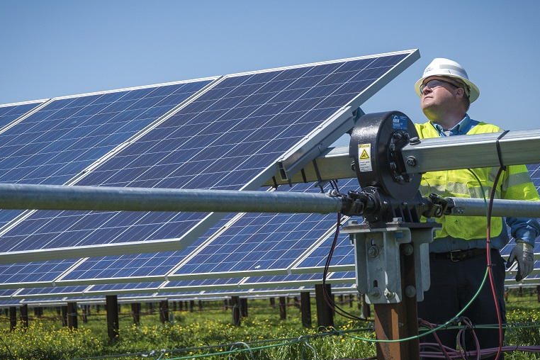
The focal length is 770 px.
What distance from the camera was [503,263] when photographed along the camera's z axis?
493cm

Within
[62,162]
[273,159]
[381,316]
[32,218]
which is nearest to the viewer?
[381,316]

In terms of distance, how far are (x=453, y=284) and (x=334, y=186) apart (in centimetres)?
139

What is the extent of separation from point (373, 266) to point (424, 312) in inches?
71.8

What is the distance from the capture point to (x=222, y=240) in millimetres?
14446

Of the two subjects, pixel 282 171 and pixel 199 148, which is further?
pixel 199 148

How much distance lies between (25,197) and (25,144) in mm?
9835

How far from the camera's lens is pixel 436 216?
3503 mm

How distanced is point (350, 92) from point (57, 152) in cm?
455

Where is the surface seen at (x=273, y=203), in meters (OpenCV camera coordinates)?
(0.01, 0.08, 2.85)

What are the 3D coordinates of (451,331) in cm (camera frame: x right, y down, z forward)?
(115, 96, 492)

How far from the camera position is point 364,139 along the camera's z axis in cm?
320

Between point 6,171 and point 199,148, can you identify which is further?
point 6,171

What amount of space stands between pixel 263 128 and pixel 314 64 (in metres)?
2.63

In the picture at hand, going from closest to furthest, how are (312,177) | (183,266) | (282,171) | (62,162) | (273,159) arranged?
(312,177), (282,171), (273,159), (62,162), (183,266)

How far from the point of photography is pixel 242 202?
275 cm

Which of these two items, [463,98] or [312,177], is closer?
[312,177]

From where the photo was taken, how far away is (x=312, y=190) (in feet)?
43.3

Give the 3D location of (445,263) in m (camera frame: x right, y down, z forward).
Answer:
(1.11, 0.53, 4.89)

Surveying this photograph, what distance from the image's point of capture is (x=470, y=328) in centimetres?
459

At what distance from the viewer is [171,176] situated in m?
7.69

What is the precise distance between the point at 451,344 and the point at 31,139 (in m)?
8.52

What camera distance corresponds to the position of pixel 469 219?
4.86m
